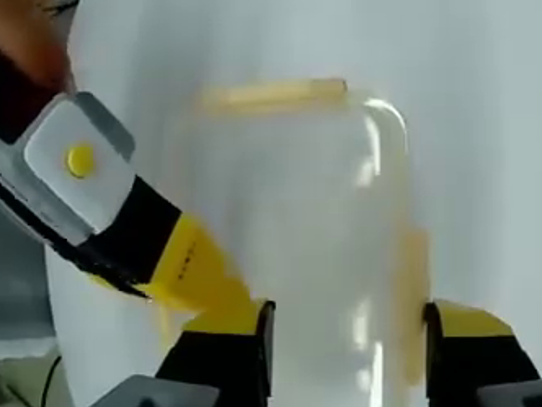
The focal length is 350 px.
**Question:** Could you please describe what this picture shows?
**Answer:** A wrist or hand-held camera looks down past black and yellow gripper fingers at a clear container on a white surface, with another yellow and black tool reaching in from the left.

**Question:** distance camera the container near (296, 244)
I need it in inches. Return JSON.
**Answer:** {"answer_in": 8.1}

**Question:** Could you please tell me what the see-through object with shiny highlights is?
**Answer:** A clear container

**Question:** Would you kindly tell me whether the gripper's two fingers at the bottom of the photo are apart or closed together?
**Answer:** The two fingers are apart.

